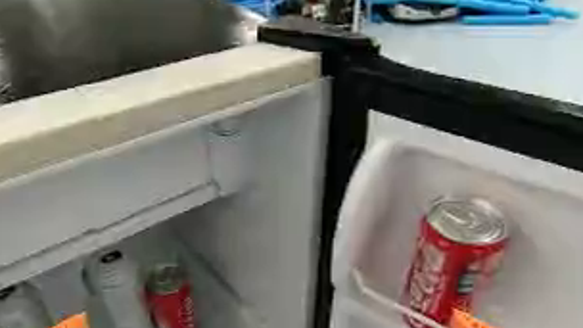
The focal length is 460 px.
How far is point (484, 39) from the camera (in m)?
2.810
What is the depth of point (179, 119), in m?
0.296
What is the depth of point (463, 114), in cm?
29.2
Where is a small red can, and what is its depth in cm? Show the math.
Location: (167, 288)
Endpoints: (148, 307), (193, 300)
Span in pixels = sqrt((193 - 148)**2 + (307 - 300)**2) = 46 px
True span ~ 5.7 cm
Depth = focal length * true span / span in pixels = 460 * 5.7 / 46 = 57.0 cm
